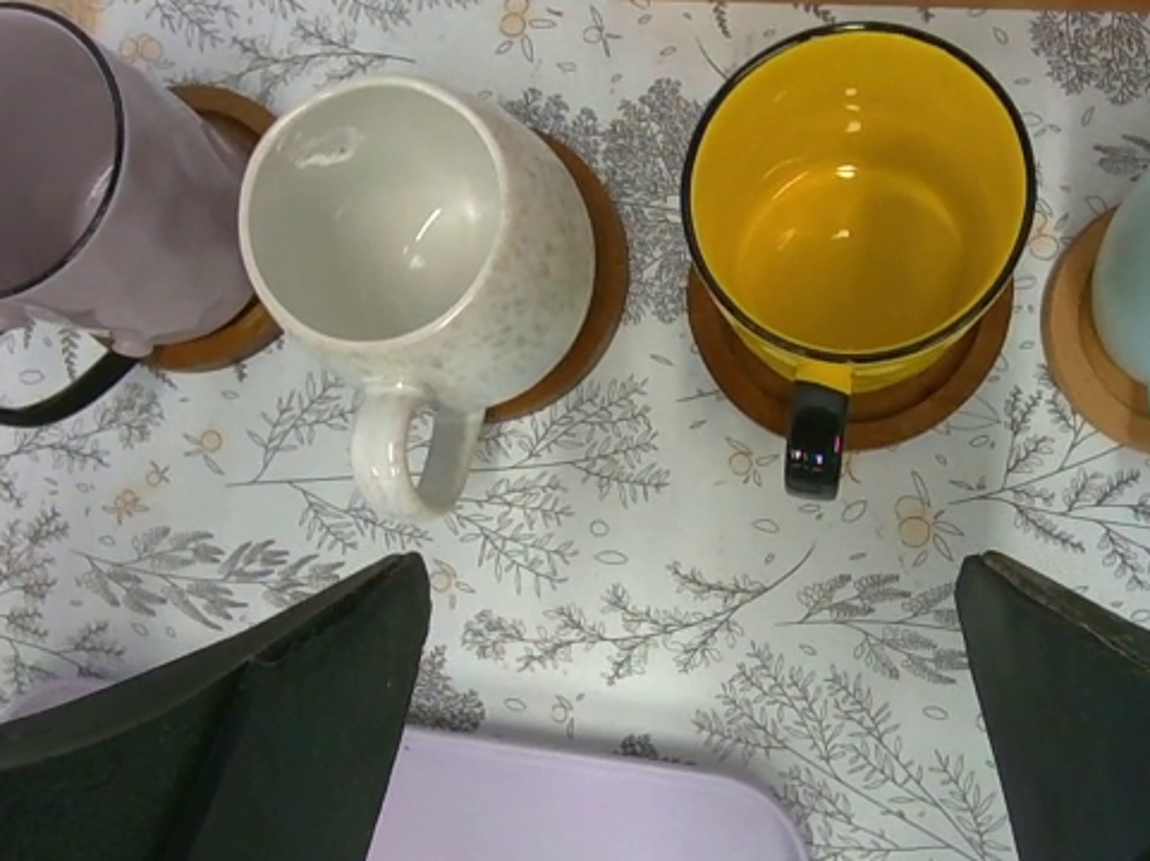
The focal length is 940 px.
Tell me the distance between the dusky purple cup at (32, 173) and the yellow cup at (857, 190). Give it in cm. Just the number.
28.4
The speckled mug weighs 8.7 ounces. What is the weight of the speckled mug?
8.7 ounces
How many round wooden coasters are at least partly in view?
Four wooden coasters are at least partly in view.
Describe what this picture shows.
A gripper's dark fingers point towards a row of differently coloured cups on wooden coasters, set on a white surface printed with plants.
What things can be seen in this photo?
There are mugs, round wooden coasters, a lavender object with a rounded corner, a plant-patterned surface and two dark gripper fingers.
